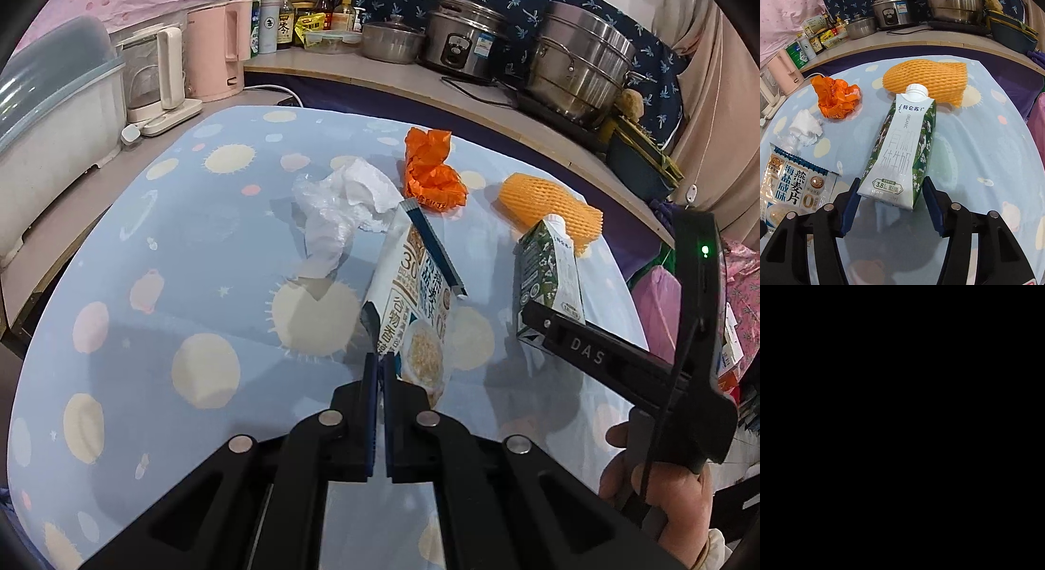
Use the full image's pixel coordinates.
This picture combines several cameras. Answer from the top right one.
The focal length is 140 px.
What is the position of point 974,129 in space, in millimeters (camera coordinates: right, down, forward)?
(97, -19, 164)

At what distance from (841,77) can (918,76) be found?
257 mm

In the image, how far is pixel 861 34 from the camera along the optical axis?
55.2 centimetres

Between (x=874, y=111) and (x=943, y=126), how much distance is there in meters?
0.11

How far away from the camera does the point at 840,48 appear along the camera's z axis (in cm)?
52.3

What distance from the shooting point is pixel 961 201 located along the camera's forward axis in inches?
4.68

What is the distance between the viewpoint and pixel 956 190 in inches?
4.97

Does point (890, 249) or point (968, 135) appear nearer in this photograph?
point (890, 249)

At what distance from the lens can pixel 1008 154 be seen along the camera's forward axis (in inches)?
5.41

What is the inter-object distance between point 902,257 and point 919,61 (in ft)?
0.76

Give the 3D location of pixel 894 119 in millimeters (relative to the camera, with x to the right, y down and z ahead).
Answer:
(-8, -22, 128)

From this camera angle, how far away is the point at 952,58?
11.60 inches

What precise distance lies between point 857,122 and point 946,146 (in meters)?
0.13

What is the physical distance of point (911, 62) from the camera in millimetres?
164

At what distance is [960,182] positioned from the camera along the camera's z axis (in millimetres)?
130

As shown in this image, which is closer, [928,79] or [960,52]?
[928,79]

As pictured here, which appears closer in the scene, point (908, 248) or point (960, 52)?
point (908, 248)
